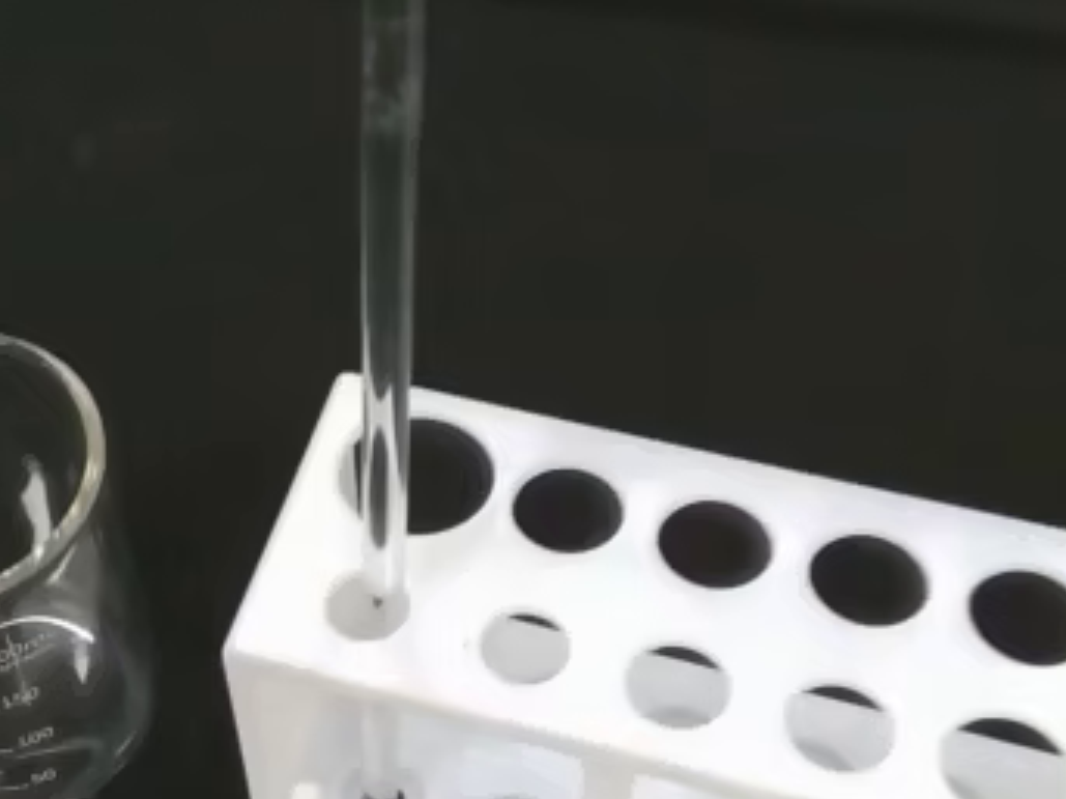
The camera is 388 mm above the table.
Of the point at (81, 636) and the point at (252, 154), the point at (81, 636) is higher.
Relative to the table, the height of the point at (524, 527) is 78 mm.
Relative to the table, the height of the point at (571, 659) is 88 mm.
